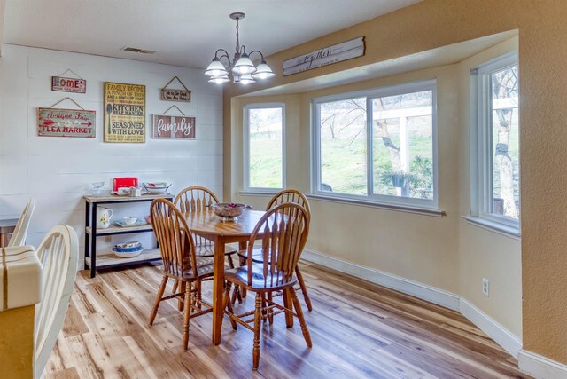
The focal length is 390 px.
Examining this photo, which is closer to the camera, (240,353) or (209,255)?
(240,353)

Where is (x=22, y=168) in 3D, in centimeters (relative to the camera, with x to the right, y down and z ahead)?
(-267, -22, 400)

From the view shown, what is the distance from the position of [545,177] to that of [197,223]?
87.0 inches

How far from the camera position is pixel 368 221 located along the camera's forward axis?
393cm

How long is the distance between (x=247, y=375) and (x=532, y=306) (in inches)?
65.3

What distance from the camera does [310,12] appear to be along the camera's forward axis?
3152 millimetres

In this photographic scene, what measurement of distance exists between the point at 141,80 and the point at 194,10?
6.12 ft

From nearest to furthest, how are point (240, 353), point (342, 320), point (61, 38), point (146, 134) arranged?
point (240, 353) → point (342, 320) → point (61, 38) → point (146, 134)

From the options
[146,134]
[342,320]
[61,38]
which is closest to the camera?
[342,320]

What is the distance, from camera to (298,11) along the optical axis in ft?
10.3

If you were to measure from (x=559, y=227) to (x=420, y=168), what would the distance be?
1518 mm

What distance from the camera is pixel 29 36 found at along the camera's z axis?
368cm

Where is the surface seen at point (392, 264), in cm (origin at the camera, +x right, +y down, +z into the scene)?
(104, 72, 371)

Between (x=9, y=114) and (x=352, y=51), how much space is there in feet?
11.2

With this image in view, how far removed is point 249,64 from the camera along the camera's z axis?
2770 mm

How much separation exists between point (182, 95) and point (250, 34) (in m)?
1.60

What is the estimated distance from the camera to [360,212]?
13.2ft

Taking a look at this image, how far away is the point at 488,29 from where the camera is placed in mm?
2439

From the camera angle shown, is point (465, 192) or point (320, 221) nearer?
point (465, 192)

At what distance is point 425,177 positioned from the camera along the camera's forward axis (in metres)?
3.50

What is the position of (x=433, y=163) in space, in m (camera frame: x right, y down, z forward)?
(1.31, -0.22, 3.40)

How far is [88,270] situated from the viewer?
4336mm

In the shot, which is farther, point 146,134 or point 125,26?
point 146,134
